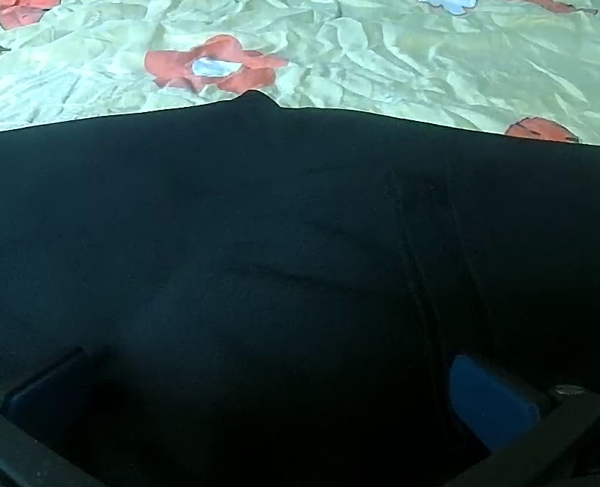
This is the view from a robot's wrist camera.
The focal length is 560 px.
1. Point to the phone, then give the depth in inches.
not in frame
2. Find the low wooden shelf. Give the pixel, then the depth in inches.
not visible
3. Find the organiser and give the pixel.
not in this picture
